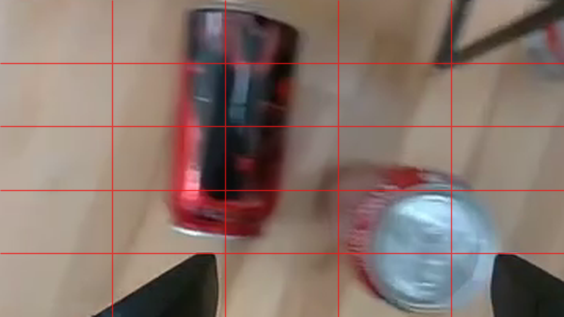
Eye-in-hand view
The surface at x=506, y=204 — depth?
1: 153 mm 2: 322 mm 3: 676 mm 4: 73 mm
2: 322 mm
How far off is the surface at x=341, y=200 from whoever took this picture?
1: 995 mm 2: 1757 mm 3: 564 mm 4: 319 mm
4: 319 mm
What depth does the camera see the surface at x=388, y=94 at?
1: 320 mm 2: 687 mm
1: 320 mm
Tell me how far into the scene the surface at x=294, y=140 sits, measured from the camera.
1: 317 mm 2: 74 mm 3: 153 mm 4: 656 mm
1: 317 mm
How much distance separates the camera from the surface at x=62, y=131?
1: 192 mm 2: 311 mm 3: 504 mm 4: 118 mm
2: 311 mm
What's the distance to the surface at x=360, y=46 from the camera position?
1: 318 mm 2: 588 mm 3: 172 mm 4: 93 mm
1: 318 mm
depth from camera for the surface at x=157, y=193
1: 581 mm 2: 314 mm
2: 314 mm
